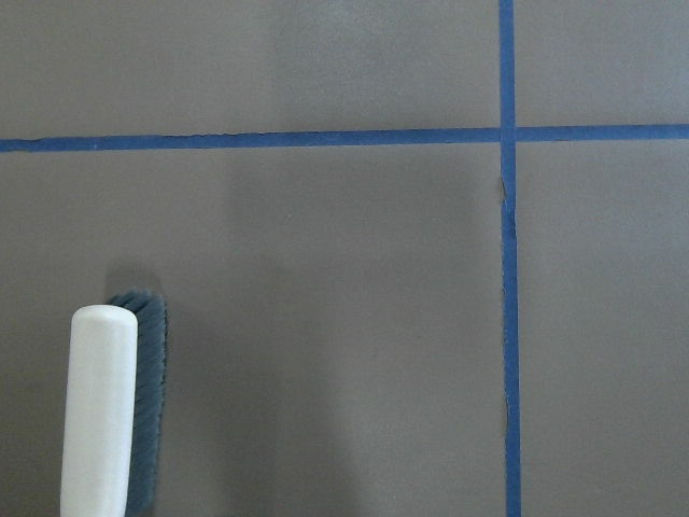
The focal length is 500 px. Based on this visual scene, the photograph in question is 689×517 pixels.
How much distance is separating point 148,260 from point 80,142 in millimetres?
97

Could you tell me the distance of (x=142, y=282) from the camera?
352 mm

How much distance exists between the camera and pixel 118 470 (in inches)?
11.54

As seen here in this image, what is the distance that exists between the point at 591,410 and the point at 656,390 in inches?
1.82

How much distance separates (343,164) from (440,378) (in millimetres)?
163

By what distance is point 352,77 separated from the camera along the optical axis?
34.8 cm

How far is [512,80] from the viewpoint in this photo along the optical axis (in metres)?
0.344

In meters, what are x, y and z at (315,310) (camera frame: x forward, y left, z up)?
(0.348, 0.021, -0.038)

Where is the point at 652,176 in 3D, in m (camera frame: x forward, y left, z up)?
(0.341, -0.211, 0.055)

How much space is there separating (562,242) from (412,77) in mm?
154

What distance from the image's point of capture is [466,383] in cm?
34.3

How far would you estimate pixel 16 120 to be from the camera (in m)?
0.355

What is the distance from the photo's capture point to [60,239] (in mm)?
354

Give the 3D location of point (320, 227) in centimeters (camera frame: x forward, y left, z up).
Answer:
(34.8, 1.8, 2.0)

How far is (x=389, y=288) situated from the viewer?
0.346m

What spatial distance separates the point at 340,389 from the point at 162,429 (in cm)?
12.9

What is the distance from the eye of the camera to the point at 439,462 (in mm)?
343

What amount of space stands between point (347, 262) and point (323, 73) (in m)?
0.133
